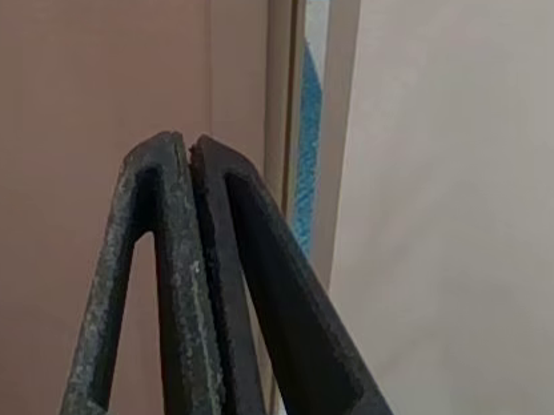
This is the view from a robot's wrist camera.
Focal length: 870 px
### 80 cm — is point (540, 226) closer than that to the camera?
yep

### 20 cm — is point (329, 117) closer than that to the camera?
nope

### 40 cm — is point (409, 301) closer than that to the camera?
nope

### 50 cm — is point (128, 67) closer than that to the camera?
nope

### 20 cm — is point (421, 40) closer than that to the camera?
nope

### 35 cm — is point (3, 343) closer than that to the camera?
nope

